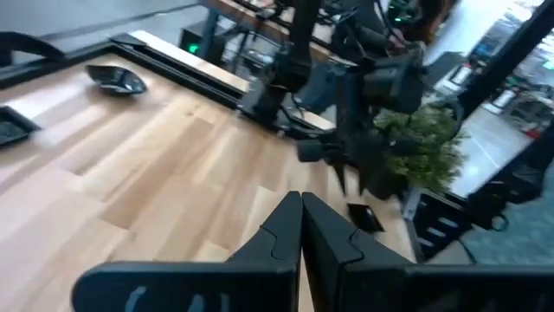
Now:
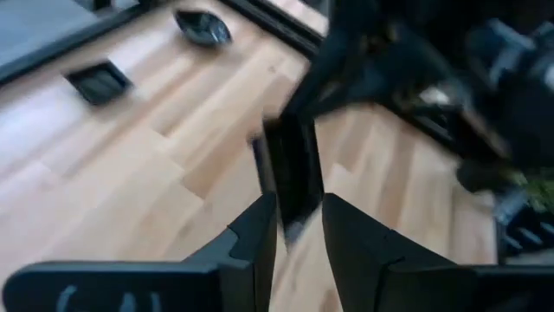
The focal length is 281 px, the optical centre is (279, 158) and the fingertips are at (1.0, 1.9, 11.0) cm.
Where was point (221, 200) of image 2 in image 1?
[146, 229]
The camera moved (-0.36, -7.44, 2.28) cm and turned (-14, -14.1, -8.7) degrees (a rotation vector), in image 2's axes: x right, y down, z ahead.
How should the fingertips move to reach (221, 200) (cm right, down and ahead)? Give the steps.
Match in image 1: (146, 229)
Lens distortion: small
Corrected for the turn = (146, 229) rotated by (14, 14.1, 8.7) degrees = (222, 142)
Disparity in y = 142 − 200 = -58 px
Pixels from centre = 142 − 158 = -16 px
Depth = (focal length × move down − pixels from centre × move ahead) ÷ disparity = (281 × (-7.44) − (-16) × 2.28) ÷ (-58) = (-2090.64 − (-36.48)) ÷ (-58) = -2054.16 ÷ (-58) = 35.4 cm
Right of the camera = (x − centre x) × depth ÷ focal length = (221 − 279) × 35.4 ÷ 281 = -7.3 cm
Down from the camera = (y − centre y) × depth ÷ focal length = (200 − 158) × 35.4 ÷ 281 = 5.3 cm
From the fingertips = (right, down, depth) − fingertips = (-7.3, 5.3, 35.4) − (1.0, 1.9, 11.0) = (-8.3, 3.4, 24.4) cm
Between the fingers? no
